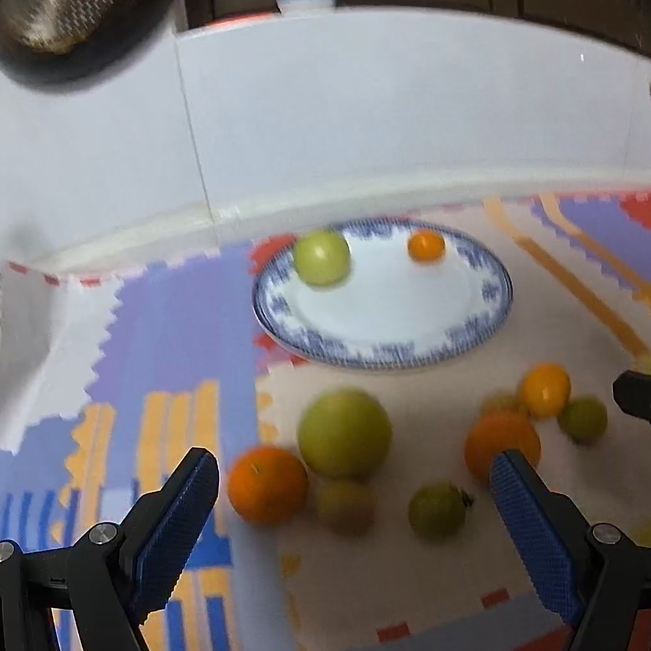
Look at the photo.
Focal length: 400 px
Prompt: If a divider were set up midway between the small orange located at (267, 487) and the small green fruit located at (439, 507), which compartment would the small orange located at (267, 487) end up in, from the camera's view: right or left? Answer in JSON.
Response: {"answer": "left"}

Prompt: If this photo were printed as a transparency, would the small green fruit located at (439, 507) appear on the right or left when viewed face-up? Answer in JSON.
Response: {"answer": "right"}

